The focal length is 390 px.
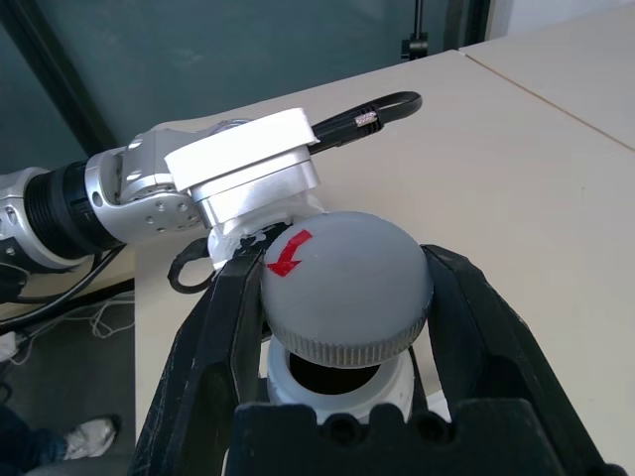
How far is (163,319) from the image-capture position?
37.5cm

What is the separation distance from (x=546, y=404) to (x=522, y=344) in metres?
0.01

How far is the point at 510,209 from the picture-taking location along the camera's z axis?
1.387 feet

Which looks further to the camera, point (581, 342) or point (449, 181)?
point (449, 181)

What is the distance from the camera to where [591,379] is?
28.5 cm

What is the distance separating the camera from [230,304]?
92mm

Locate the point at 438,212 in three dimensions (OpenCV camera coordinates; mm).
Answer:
(142, -28, 433)

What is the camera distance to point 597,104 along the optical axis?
0.54 metres

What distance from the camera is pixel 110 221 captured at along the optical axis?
21.5cm

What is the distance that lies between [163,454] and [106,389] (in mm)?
1182

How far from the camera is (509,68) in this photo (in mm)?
666

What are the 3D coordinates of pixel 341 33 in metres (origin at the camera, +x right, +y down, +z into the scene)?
(0.099, -0.650, 1.229)

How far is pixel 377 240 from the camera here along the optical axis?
4.87 inches

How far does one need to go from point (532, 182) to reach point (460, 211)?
9.9cm

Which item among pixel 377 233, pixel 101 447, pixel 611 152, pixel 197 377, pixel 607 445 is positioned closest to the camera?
pixel 197 377

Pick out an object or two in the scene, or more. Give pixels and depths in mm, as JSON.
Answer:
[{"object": "cap", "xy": [342, 286], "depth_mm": 112}]

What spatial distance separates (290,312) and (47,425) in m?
1.21

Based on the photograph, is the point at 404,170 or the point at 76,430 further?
the point at 76,430
